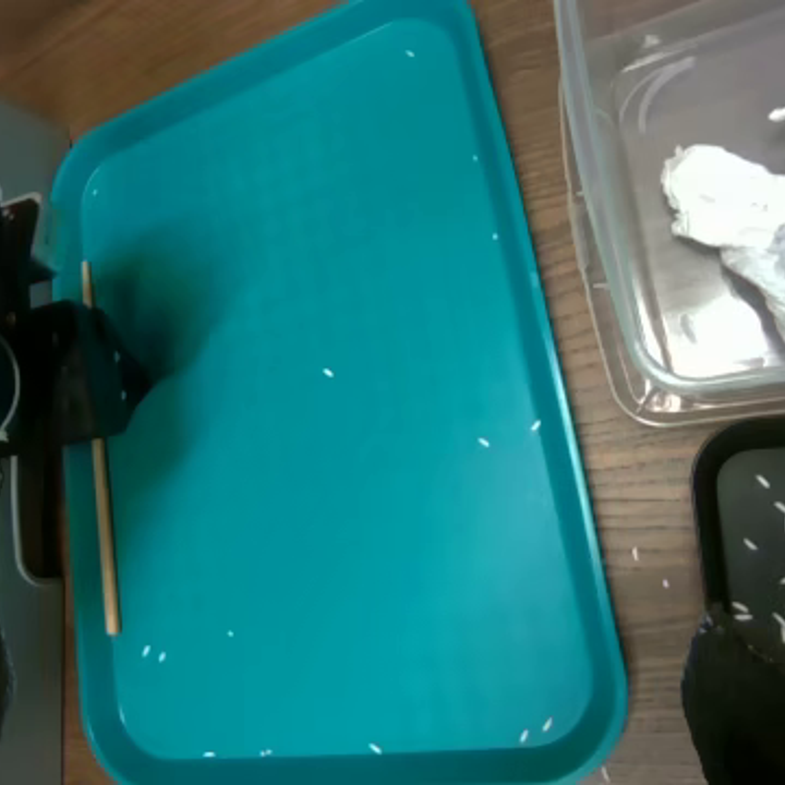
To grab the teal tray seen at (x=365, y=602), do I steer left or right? right
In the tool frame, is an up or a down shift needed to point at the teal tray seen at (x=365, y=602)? down
